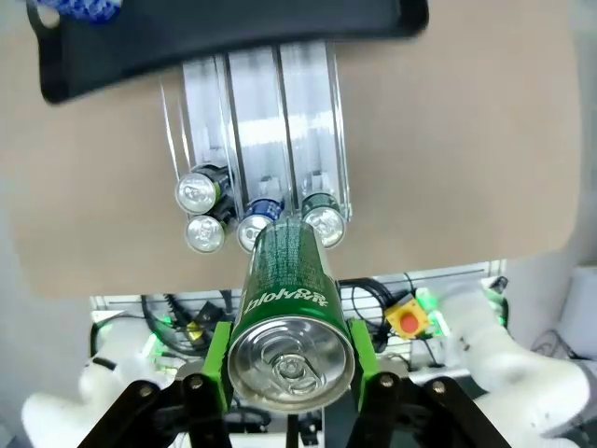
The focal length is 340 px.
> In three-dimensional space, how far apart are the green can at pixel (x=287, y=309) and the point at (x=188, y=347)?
Around 759 mm
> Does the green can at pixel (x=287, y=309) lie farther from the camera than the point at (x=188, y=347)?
No
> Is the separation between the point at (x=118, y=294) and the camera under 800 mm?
Yes
